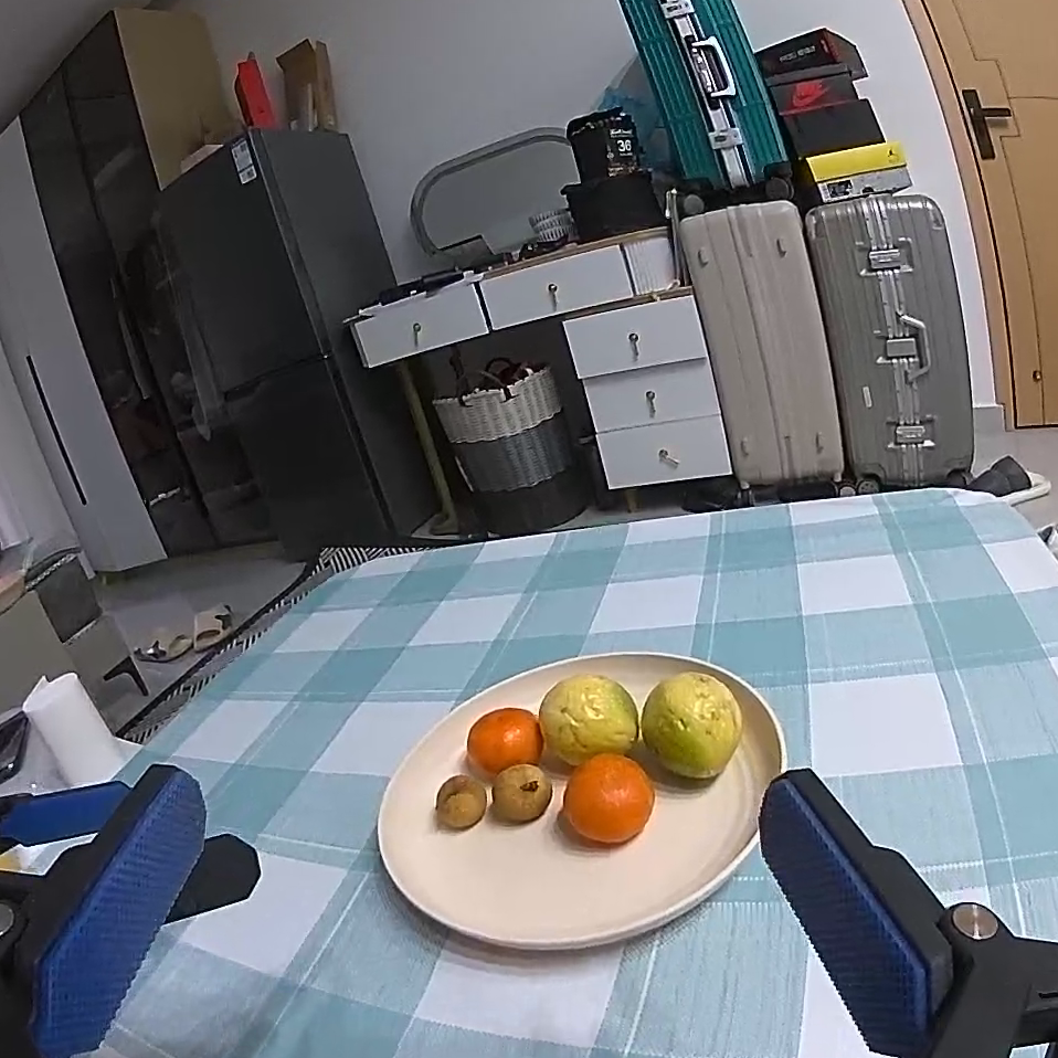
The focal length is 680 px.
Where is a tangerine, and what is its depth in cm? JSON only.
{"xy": [606, 805], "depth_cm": 28.1}
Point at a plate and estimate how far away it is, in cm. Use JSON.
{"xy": [515, 886], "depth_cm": 28.7}
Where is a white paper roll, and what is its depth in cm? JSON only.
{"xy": [61, 711], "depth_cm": 59.0}
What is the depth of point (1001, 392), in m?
1.645
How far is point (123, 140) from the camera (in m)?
1.950
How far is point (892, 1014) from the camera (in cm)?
6.0
